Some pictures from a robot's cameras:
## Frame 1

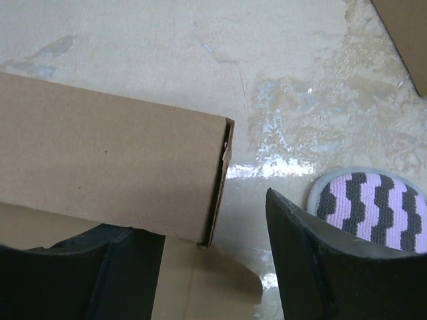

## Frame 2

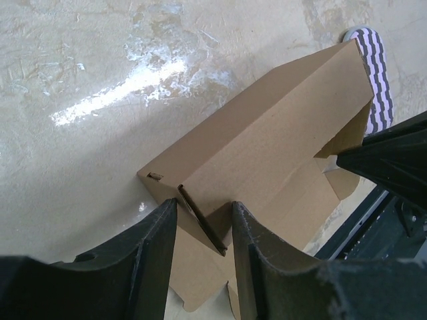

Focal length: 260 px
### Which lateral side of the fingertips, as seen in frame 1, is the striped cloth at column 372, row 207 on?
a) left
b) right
b)

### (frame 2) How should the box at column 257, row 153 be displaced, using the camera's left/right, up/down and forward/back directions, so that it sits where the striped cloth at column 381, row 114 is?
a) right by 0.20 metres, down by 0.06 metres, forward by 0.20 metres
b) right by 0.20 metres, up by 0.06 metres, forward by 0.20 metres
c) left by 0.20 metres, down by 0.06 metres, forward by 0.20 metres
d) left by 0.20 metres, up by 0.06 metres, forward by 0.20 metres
b)

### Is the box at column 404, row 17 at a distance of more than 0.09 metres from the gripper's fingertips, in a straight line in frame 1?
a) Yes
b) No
a)

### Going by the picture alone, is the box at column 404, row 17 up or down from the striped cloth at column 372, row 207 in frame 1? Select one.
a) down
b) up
b)

